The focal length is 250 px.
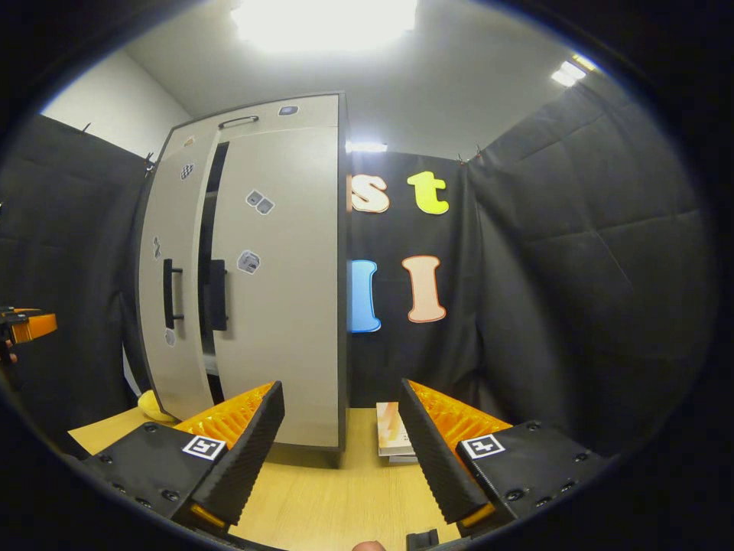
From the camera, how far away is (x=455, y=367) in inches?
37.67

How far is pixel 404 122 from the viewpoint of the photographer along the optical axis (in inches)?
46.15

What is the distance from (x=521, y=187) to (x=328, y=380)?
0.984 meters

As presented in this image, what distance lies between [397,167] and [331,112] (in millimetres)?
721

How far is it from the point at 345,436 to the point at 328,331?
0.281 m

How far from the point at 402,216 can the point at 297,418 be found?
93.1cm

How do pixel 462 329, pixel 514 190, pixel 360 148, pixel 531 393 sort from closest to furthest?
1. pixel 531 393
2. pixel 514 190
3. pixel 462 329
4. pixel 360 148

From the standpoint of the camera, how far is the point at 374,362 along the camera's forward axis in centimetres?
89.2

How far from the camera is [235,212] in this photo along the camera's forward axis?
15.29 inches

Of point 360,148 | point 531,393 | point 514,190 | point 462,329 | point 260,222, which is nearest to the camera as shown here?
point 260,222

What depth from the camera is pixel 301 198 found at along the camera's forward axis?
1.357 feet

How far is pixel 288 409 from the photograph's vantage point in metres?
0.401

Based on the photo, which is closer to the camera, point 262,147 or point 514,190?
point 262,147

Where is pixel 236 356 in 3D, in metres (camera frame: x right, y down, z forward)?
(-0.241, 0.172, 0.385)

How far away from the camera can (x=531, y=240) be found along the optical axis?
2.433 ft

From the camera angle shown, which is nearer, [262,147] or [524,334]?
[262,147]

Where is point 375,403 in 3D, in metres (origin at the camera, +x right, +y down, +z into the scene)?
(0.050, 0.593, 0.874)

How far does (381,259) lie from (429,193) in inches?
18.41

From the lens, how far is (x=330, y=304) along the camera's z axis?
0.421 m

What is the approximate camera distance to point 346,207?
1.464ft

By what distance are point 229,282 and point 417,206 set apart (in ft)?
2.994

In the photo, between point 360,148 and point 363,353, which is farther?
point 360,148

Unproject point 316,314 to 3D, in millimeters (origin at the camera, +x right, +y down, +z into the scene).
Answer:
(-87, 79, 416)
